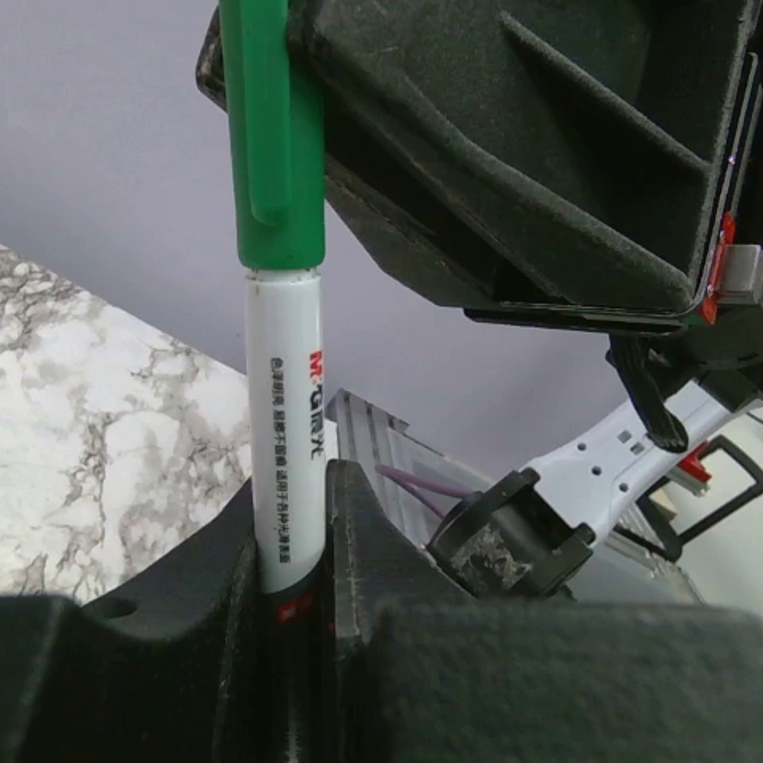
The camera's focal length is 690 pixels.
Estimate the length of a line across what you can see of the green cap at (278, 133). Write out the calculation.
Physical size: about 1.1 cm
Opposite edges: (231, 137), (321, 130)
Size in the image = sqrt((321 - 231)^2 + (137 - 130)^2) = 90 px
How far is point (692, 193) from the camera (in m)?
0.115
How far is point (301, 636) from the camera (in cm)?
4.1
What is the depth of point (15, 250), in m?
0.617
